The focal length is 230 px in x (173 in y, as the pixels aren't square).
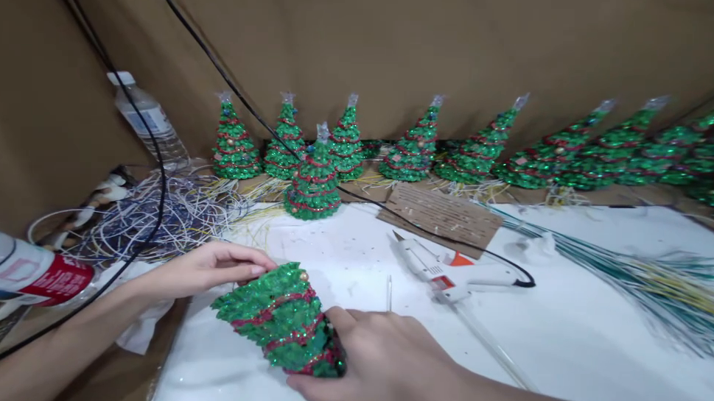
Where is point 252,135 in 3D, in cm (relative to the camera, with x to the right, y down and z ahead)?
(-22.2, -18.7, 47.3)

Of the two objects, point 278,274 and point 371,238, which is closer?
point 278,274

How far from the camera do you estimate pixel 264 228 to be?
1.154 feet

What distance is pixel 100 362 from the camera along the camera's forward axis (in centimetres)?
16.0

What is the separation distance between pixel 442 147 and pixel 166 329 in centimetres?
67.3

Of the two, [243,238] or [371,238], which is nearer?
[243,238]

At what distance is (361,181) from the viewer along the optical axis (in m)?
0.494

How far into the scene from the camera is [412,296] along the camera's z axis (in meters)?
0.299

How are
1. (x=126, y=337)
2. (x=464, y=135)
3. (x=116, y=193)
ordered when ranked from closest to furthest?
(x=126, y=337) → (x=116, y=193) → (x=464, y=135)

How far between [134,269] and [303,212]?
9.56 inches

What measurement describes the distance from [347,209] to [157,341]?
345mm

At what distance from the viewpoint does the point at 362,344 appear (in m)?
0.163

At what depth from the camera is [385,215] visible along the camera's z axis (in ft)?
1.352

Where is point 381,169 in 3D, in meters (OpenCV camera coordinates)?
(0.047, -0.087, 0.522)

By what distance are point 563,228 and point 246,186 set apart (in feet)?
1.815

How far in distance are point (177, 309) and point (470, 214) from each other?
457 millimetres

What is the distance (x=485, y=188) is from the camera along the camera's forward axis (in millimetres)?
524

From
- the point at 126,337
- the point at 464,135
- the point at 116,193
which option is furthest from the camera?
the point at 464,135

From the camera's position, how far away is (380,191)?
1.553 ft

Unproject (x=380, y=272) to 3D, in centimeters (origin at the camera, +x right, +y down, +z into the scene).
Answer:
(3.1, 13.2, 32.0)

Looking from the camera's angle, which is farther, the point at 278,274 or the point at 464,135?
the point at 464,135

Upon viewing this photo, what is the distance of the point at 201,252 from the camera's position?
19.1cm

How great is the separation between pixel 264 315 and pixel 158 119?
45.6 cm
